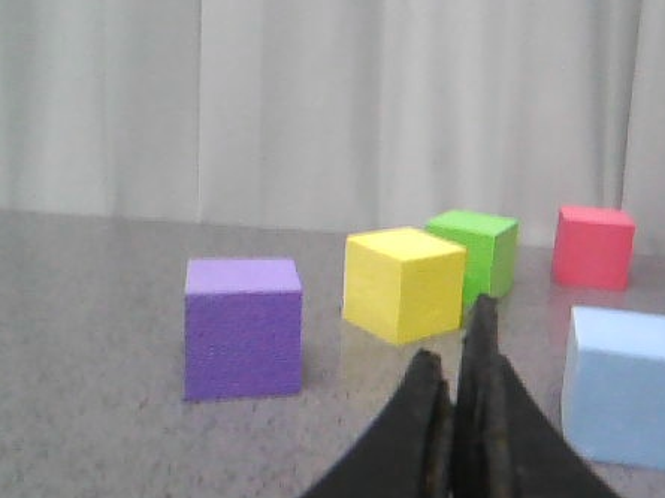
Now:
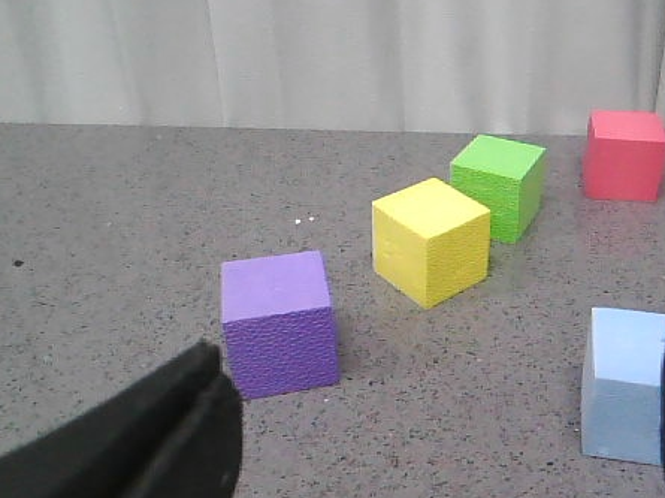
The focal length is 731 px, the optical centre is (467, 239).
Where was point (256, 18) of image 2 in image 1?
[243, 116]
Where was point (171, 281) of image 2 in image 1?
[125, 315]
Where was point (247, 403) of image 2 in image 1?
[197, 403]
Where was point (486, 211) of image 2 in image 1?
[461, 250]
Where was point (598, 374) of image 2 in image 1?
[582, 347]
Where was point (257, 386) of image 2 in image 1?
[211, 384]
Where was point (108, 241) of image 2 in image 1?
[62, 285]
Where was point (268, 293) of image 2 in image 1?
[236, 281]
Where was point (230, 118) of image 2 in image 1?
[204, 213]
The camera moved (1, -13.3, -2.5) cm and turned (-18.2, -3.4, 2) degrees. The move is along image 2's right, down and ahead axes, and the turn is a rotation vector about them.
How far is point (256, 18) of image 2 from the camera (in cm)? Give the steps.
Same point in image 1: (243, 116)
Lens distortion: small
Without the rotation = (243, 116) rotated by (18.2, 3.4, -2) degrees = (259, -132)
Parallax in y = -132 − 18 = -150 px
Pixels from centre = -132 − 239 = -371 px
Depth = (focal length × move down − pixels from centre × move ahead) ÷ parallax = (731 × (-13.3) − (-371) × (-2.5)) ÷ (-150) = (-9722.3 − 927.5) ÷ (-150) = -10649.8 ÷ (-150) = 71.0 cm
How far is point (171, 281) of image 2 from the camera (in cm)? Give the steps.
Same point in image 1: (125, 315)
Lens distortion: small
Without the rotation = (125, 315) rotated by (18.2, 3.4, -2) degrees = (171, 92)
Parallax in y = 92 − 281 = -189 px
Pixels from centre = 92 − 239 = -147 px
Depth = (focal length × move down − pixels from centre × move ahead) ÷ parallax = (731 × (-13.3) − (-147) × (-2.5)) ÷ (-189) = (-9722.3 − 367.5) ÷ (-189) = -10089.8 ÷ (-189) = 53.4 cm
